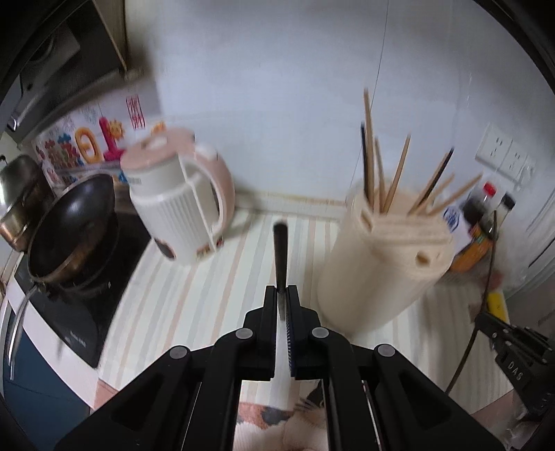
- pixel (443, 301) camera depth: 35.5 centimetres
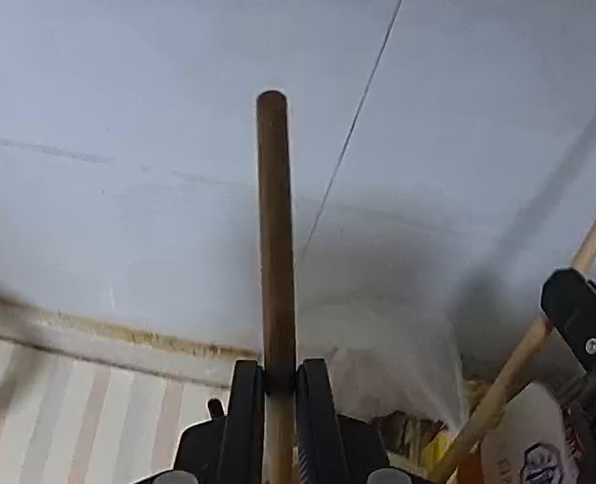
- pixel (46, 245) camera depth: 35.6 centimetres
